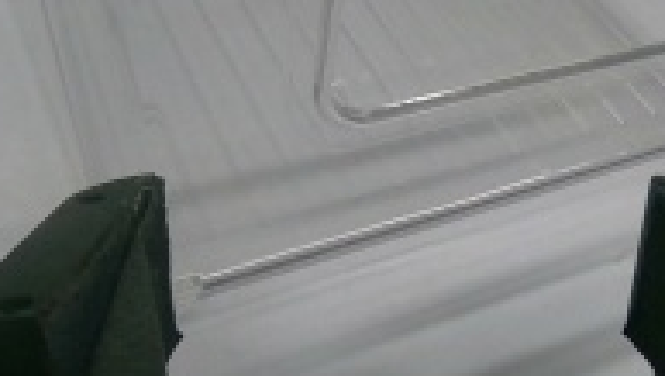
(1) Compute the depth of the surface at (87, 305) in camera coordinates. [inches] Use a full sentence.
Solution: The estimated depth of the surface at (87, 305) from the camera is 3.2 inches.
(2) Range to the surface at (318, 184)? [inches] Use a full sentence.
Solution: The surface at (318, 184) has a depth from the camera of 6.5 inches.
(3) How far away from the viewer does the surface at (621, 208) sit? [inches] Use a full sentence.
Solution: Relative to the camera, the surface at (621, 208) sits at a depth of 6.7 inches.
